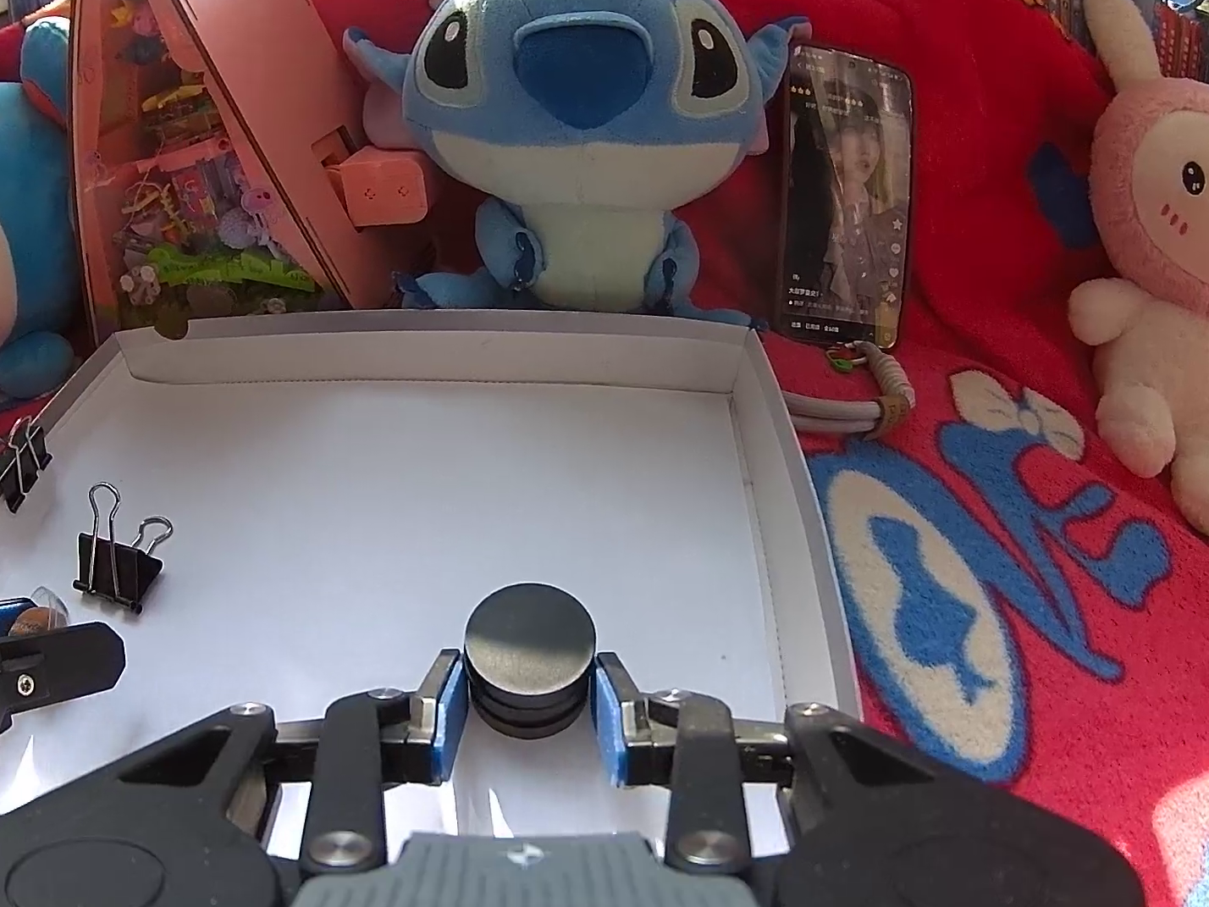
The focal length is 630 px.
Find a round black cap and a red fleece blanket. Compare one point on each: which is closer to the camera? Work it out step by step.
Round black cap: at (527, 638), depth ≈ 15.4 cm
Red fleece blanket: at (1026, 592), depth ≈ 18.2 cm
Depths: 15.4 < 18.2
Closer to the camera: round black cap
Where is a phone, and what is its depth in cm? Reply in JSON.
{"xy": [847, 107], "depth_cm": 24.2}
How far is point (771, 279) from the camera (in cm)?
29.2
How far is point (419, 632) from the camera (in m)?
0.18
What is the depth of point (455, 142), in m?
0.21
